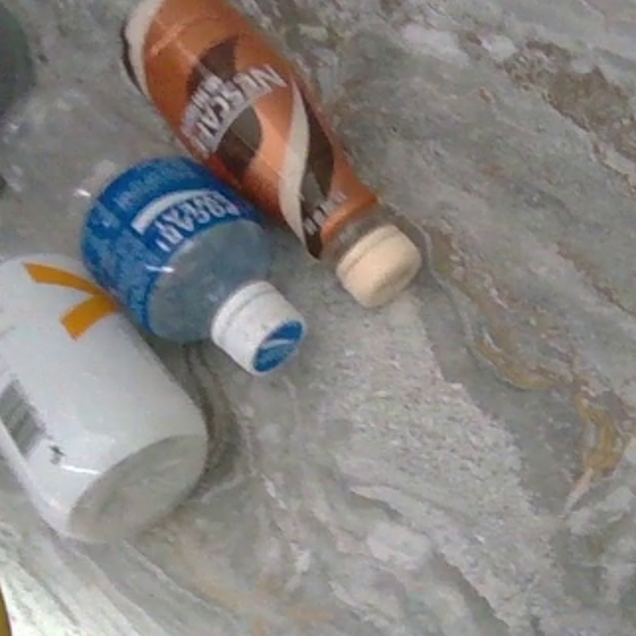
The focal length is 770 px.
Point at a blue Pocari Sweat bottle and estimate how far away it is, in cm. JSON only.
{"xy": [172, 239], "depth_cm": 28.3}
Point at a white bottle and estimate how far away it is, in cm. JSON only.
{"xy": [93, 425], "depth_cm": 26.3}
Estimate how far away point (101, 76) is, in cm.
40.9
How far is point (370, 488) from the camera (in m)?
0.298
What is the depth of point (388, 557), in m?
0.288
